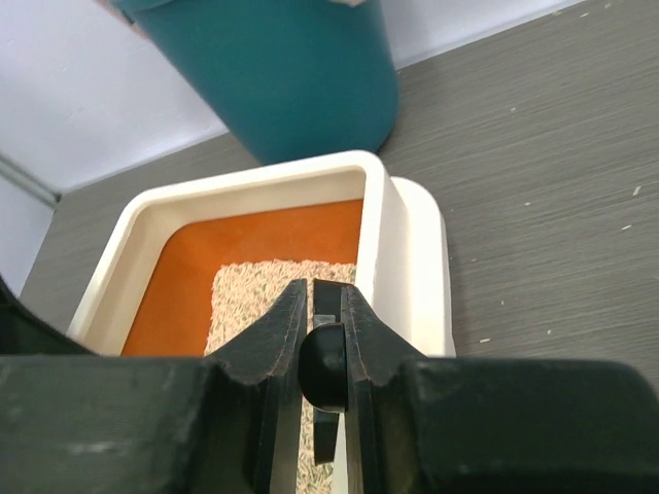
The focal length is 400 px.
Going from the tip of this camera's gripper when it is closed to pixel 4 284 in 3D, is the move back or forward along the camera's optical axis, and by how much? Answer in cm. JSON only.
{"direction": "forward", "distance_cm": 9.6}

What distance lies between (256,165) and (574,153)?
0.395 m

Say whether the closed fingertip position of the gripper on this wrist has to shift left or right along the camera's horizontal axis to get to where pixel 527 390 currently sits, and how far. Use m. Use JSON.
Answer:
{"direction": "right", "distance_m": 0.019}

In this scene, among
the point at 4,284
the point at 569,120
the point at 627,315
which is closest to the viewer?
the point at 4,284

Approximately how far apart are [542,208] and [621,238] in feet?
0.225

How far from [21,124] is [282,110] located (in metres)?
0.550

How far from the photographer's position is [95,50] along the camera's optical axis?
0.569 m

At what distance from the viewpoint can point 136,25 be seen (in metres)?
0.368

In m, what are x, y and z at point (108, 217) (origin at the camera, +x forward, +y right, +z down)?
(0.662, -0.368, -0.047)

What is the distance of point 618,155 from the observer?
0.382m

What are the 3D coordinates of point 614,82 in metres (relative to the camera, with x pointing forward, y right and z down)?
(0.429, 0.305, -0.176)

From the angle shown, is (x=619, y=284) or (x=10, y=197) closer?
(x=619, y=284)

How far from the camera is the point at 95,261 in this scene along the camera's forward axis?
60.9 cm

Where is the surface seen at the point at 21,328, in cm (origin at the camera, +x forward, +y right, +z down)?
(25.3, -19.7, 5.2)

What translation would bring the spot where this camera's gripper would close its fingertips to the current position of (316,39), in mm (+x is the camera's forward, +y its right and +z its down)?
(190, -9, -193)

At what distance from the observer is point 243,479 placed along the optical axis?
2.23 inches

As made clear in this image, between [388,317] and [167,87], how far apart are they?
558 millimetres

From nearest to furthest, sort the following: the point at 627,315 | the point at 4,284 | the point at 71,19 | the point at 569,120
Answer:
1. the point at 4,284
2. the point at 627,315
3. the point at 569,120
4. the point at 71,19

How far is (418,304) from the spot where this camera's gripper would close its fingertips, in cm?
13.2

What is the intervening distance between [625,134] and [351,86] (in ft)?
0.895

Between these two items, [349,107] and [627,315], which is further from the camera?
[349,107]

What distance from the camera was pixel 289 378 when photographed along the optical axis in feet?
0.273

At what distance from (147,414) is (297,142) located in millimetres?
416

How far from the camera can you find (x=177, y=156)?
2.222ft

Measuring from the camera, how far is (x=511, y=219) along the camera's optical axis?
0.387 meters

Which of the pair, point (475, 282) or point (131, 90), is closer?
point (475, 282)

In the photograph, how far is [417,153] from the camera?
474mm
